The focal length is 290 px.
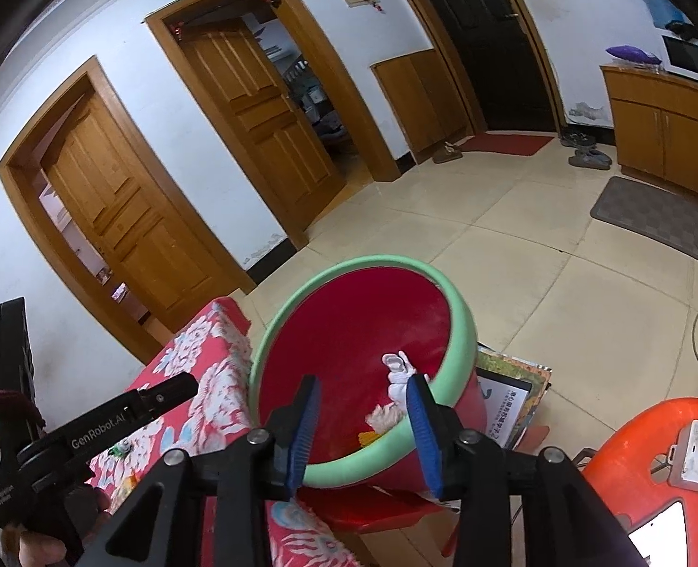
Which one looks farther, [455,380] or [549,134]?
[549,134]

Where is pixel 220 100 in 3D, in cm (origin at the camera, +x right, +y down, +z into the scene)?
(-83.6, -120.1, 148.0)

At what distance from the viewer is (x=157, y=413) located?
13.4 cm

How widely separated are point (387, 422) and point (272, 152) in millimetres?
2052

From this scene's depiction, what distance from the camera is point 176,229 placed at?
1678 millimetres

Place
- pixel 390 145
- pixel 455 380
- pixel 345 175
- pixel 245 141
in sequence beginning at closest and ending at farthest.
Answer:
1. pixel 455 380
2. pixel 245 141
3. pixel 390 145
4. pixel 345 175

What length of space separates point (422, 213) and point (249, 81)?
1.67 metres

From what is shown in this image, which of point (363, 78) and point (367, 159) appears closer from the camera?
point (363, 78)

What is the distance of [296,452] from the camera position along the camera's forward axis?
0.08 meters

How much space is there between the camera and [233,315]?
467 millimetres

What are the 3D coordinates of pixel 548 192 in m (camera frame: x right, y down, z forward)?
(0.956, -0.470, 1.120)

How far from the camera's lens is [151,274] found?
1793 mm

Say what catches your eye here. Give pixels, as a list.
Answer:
- orange plastic stool (644, 449)

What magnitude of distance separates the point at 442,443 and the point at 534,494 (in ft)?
0.11

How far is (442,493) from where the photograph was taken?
0.06m

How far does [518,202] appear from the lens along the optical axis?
1.18 m

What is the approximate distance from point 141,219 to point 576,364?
2344 millimetres

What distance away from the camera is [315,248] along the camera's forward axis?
1808 millimetres
